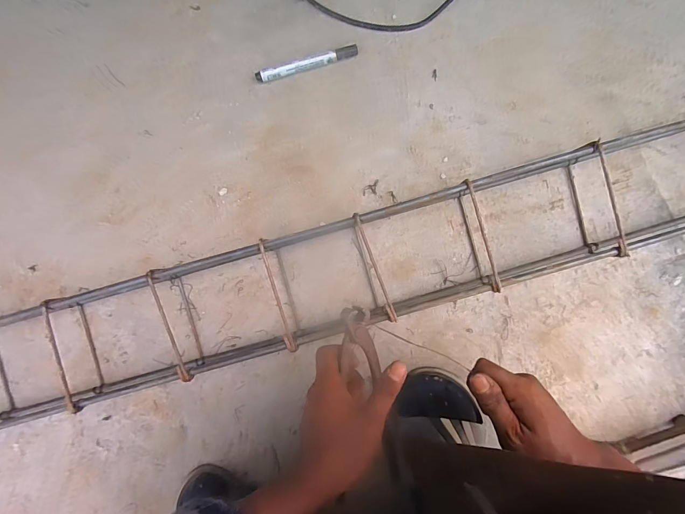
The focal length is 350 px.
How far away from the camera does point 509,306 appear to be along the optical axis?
0.49m

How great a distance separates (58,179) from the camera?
49.0 cm

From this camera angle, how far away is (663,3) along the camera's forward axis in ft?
1.59

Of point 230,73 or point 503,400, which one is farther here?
point 230,73

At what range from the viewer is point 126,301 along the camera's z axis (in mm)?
497

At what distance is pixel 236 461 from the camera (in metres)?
0.50

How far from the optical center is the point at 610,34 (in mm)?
484

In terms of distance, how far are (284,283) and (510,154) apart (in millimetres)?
370

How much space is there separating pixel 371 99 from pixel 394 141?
6.7 centimetres

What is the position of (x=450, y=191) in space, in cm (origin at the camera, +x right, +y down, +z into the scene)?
(13.3, -8.0, 42.5)

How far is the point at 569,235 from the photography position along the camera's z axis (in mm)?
492

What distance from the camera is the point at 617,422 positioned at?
500 millimetres

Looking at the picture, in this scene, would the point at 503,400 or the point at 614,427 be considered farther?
the point at 614,427

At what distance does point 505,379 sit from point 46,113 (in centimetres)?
67.3

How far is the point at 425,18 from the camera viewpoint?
18.90 inches

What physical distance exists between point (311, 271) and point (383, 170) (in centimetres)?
17.6

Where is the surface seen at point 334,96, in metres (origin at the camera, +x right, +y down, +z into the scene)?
(-0.011, -0.224, 0.484)

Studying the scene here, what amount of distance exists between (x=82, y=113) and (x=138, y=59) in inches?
4.27

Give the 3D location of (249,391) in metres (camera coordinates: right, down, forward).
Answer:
(-0.134, 0.194, 0.501)

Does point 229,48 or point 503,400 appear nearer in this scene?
point 503,400

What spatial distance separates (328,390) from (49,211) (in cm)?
47.6
